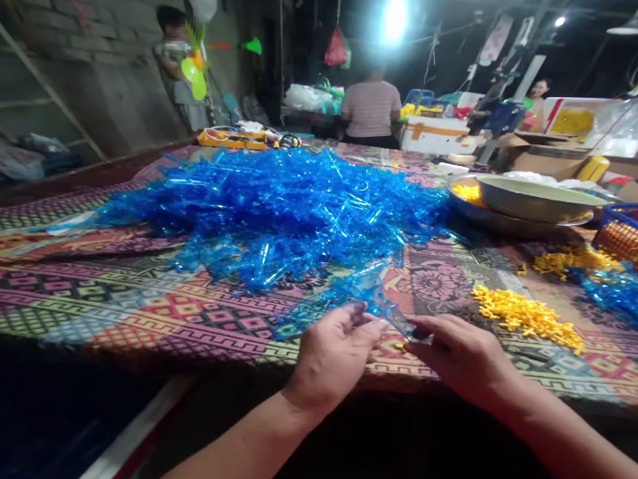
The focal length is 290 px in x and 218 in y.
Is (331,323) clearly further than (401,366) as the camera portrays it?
No

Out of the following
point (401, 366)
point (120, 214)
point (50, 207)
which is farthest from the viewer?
point (50, 207)

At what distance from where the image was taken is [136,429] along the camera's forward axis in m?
0.365

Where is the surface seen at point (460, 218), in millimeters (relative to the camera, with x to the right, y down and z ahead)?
(348, -66, 673)

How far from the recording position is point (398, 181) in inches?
28.65

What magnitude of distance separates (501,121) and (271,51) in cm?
625.0

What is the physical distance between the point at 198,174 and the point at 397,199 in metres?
0.434

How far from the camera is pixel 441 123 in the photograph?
2289 millimetres

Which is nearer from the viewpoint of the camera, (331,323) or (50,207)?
(331,323)

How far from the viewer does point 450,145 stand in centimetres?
230.0

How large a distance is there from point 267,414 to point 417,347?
15.4 centimetres

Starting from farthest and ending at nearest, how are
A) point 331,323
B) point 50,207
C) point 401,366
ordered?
point 50,207
point 401,366
point 331,323

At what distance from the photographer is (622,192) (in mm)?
804

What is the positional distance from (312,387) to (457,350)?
5.21 inches

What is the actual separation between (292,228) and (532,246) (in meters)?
0.551

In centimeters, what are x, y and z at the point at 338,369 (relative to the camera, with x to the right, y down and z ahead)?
(1.7, 14.0, 22.5)

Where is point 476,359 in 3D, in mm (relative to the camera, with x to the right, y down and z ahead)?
(135, 137, 225)

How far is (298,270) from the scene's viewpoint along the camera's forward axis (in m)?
0.482

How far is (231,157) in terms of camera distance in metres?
0.636

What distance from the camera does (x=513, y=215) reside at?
56.2 centimetres

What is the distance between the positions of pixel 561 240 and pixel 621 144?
37.62 inches

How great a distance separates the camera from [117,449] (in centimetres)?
34.6

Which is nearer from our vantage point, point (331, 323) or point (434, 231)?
point (331, 323)
